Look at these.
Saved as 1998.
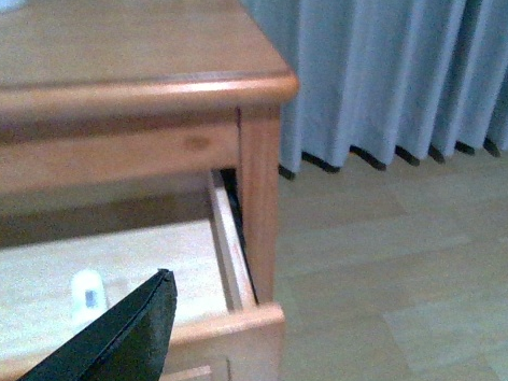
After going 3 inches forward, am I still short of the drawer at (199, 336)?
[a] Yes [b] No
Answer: a
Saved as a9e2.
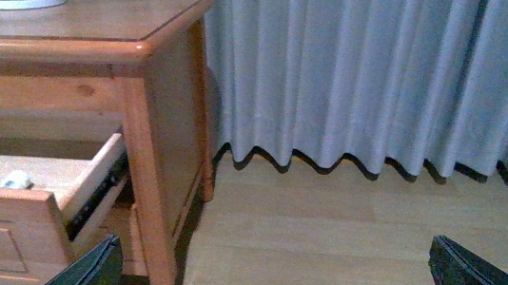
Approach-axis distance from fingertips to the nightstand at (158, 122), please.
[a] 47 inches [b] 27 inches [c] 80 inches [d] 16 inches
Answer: d
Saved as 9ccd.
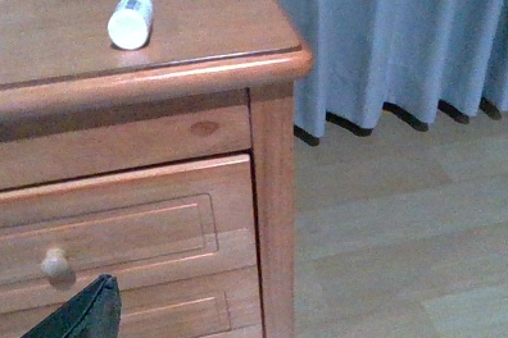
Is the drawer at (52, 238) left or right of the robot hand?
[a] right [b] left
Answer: b
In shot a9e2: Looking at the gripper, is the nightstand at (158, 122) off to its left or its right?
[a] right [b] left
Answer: b
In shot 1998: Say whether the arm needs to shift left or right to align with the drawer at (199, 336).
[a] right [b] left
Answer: b
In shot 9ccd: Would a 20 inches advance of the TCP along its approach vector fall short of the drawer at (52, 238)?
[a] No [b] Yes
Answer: a
